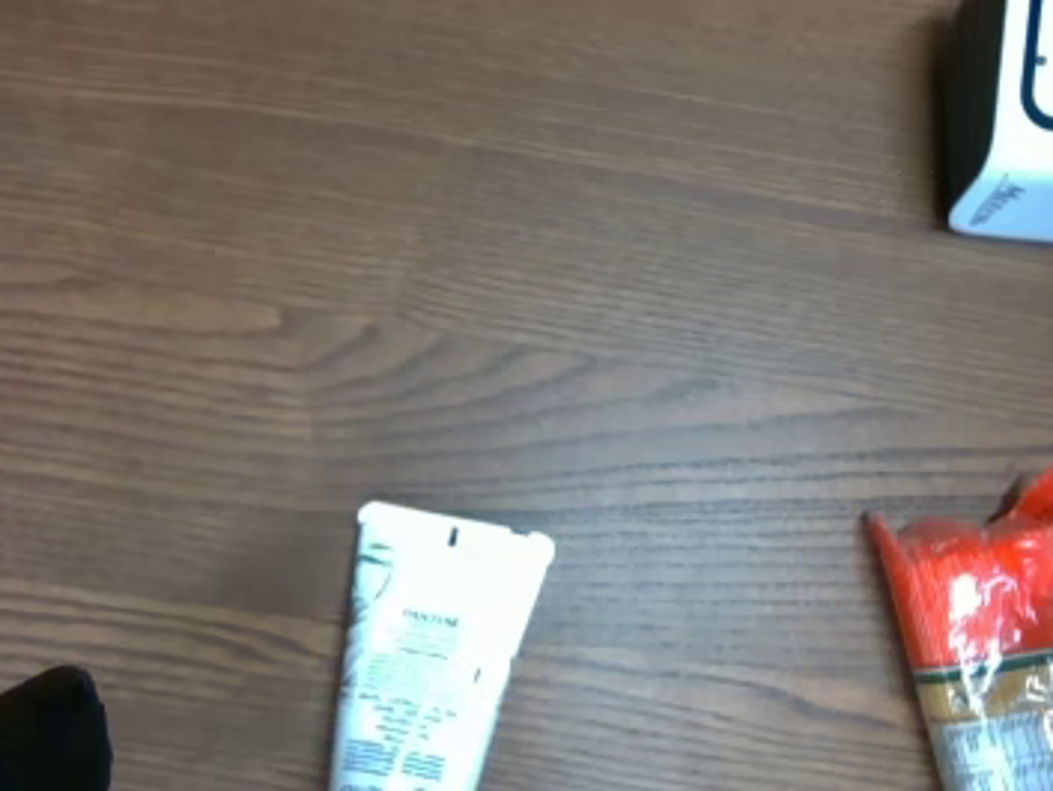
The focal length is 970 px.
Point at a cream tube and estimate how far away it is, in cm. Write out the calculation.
Position in the image: (448, 577)
Opposite edges: (337, 707), (494, 725)
Apparent size = √((494 − 337)² + (725 − 707)²) = 158 px
Physical size ≈ 5.7 cm
Distance = focal length × physical size ÷ apparent size = 970 × 5.7 ÷ 158 = 35.0 cm
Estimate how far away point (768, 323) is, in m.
0.43
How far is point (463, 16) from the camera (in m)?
0.45
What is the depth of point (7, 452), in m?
0.38
